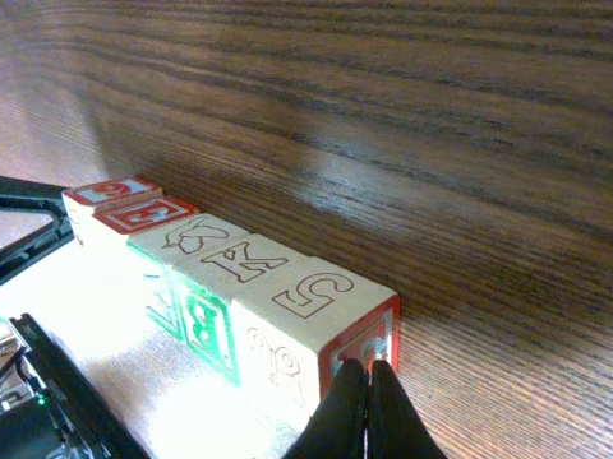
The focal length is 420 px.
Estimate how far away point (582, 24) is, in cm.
6.4
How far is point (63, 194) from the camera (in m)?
0.17
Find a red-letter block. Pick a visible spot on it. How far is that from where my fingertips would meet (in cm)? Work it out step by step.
Where the fingertips would meet: pixel (363, 380), depth ≈ 9.5 cm
Red-letter block: pixel (93, 198), depth ≈ 16.1 cm
Forward = object depth - fingertip depth = 16.1 - 9.5 = 6.6 cm
Right of the fingertips ≈ -10.6 cm
Down from the fingertips ≈ -4.7 cm
Total distance = √(forward² + right² + down²) = √(6.6² + (-10.6)² + (-4.7)²) = 13.3 cm
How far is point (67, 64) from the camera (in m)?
0.20
